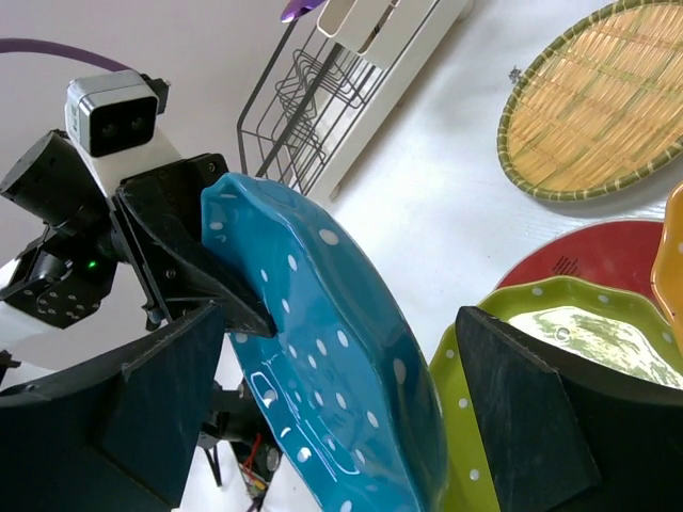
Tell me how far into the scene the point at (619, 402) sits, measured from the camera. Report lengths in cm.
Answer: Roughly 6.1 centimetres.
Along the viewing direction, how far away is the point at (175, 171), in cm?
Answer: Roughly 26.6 centimetres.
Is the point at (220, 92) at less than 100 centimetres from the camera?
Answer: Yep.
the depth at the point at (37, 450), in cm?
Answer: Roughly 6.0 centimetres.
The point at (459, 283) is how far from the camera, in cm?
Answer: Roughly 41.7 centimetres.
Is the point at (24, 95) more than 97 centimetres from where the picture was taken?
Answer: Nope.
